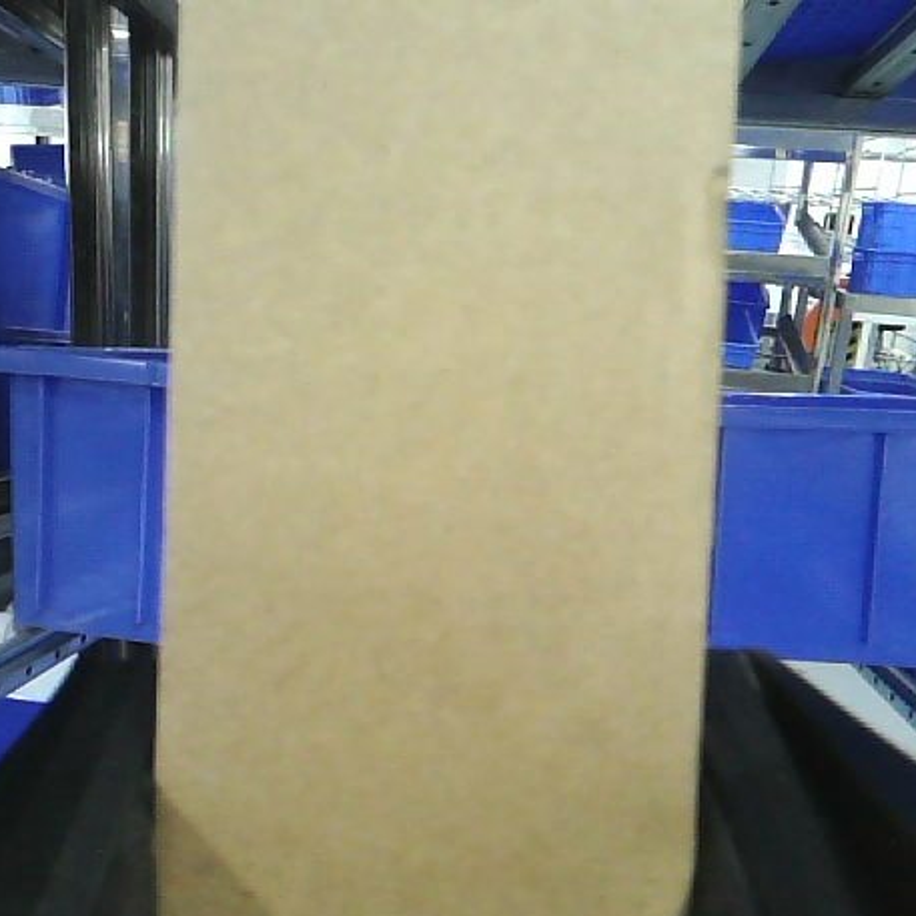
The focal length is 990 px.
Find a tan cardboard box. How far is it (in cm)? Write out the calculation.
Location: (437, 462)
Edge pixels: (169, 471), (714, 489)
Span in the image = √((714 − 169)² + (489 − 471)²) = 545 px
Physical span ≈ 4.6 cm
Distance = focal length × physical span ÷ span in the image = 990 × 4.6 ÷ 545 = 8.4 cm
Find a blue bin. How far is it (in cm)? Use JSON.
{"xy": [888, 522], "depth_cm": 63.8}
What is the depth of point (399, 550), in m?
0.083
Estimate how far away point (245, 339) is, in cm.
8.3
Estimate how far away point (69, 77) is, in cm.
89.4
